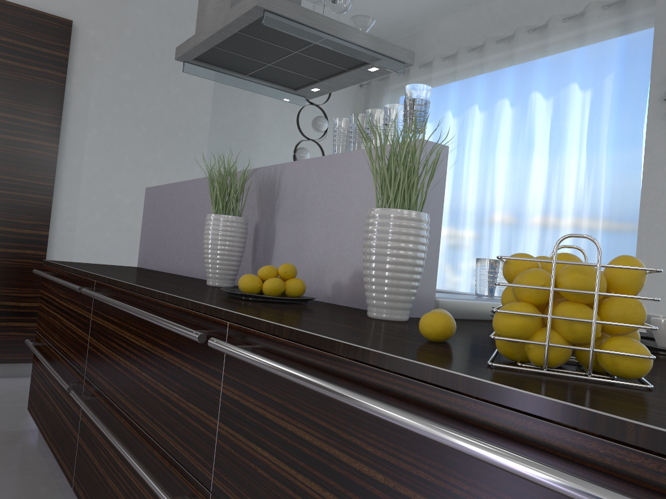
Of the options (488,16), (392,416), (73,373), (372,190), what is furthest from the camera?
(488,16)

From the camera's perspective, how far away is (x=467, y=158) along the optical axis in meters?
5.26

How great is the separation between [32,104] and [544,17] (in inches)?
158

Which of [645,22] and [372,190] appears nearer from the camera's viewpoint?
[372,190]

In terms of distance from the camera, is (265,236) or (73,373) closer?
(265,236)

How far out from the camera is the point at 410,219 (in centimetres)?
126

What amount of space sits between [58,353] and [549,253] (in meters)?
3.51

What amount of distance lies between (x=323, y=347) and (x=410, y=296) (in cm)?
45

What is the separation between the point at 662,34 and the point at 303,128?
3.48 meters

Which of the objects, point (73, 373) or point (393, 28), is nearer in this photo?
point (73, 373)

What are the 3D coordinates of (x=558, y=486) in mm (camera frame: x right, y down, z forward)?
(192, 202, 492)

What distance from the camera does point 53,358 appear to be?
2.52m

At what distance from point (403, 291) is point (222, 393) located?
44 centimetres

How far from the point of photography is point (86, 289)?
196cm

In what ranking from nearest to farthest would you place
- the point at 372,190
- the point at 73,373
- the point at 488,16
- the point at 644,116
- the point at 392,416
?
the point at 392,416
the point at 372,190
the point at 73,373
the point at 644,116
the point at 488,16

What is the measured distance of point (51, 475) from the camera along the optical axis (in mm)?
2358

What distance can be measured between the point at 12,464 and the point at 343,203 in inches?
74.1

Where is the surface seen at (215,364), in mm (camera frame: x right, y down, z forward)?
(-240, 236, 1180)

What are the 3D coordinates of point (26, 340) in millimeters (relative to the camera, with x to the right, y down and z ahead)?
(-1517, 453, 2859)

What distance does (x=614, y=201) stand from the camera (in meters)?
4.04

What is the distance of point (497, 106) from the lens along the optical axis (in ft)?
16.5

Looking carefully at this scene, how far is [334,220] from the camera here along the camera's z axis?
1.71m

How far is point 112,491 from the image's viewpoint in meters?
1.66
